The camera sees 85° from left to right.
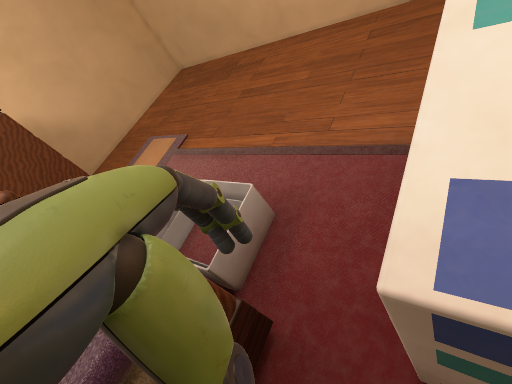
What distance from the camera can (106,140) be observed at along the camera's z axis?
3.419 m

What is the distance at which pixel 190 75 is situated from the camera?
149.86 inches

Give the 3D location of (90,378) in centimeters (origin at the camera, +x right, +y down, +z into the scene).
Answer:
(-37.6, 42.4, 63.3)

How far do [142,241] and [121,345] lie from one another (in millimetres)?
28

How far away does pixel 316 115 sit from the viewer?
6.537ft

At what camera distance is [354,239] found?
1280mm

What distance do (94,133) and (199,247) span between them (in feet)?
8.069

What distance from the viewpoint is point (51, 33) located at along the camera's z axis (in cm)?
290.0

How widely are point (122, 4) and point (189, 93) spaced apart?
1379 millimetres

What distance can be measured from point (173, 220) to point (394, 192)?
1258 mm

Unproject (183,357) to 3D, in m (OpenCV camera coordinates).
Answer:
(-0.020, 0.047, 0.078)

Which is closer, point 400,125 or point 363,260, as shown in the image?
point 363,260

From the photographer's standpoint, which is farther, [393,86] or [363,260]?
[393,86]

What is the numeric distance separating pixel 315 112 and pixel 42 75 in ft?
9.300

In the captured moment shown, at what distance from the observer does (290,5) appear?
9.019 ft

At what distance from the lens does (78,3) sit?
120.77 inches

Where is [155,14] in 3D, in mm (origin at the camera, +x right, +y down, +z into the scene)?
(-1276, -2253, 3537)

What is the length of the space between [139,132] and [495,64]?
11.557 feet

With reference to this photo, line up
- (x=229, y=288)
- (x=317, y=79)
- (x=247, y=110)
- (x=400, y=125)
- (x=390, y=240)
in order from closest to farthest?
(x=390, y=240)
(x=229, y=288)
(x=400, y=125)
(x=317, y=79)
(x=247, y=110)

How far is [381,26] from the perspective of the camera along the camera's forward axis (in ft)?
7.516

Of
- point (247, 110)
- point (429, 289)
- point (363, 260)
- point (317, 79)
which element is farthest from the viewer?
point (247, 110)

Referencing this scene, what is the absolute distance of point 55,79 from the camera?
2961 millimetres

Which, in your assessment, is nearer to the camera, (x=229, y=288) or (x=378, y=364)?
(x=378, y=364)
